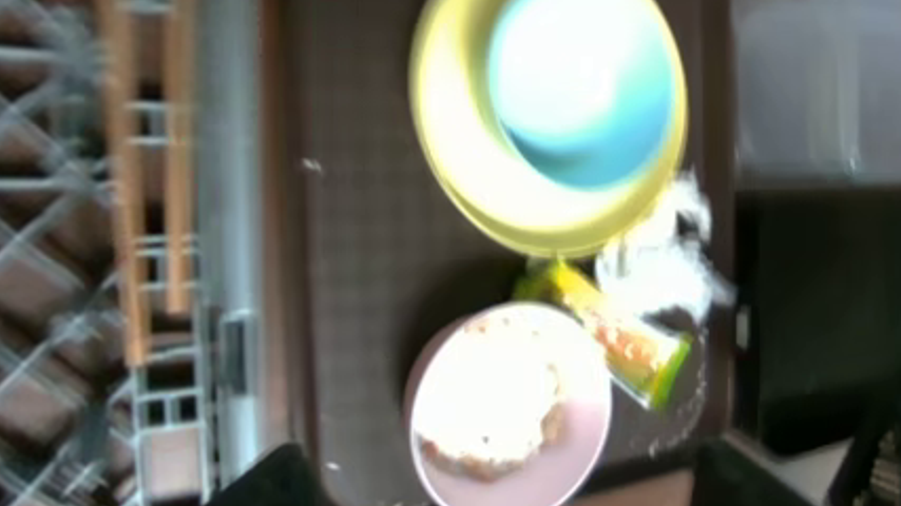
Query: How big is the gap between the gripper tips and the yellow plate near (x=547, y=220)?
Result: 32.3 cm.
Query: Estimate how much forward motion is left before the fingertips draw even with the light blue bowl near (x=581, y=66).
Result: 35.3 cm.
Query: how much left or right till im lined up with the light blue bowl
Result: 5.2 cm to the right.
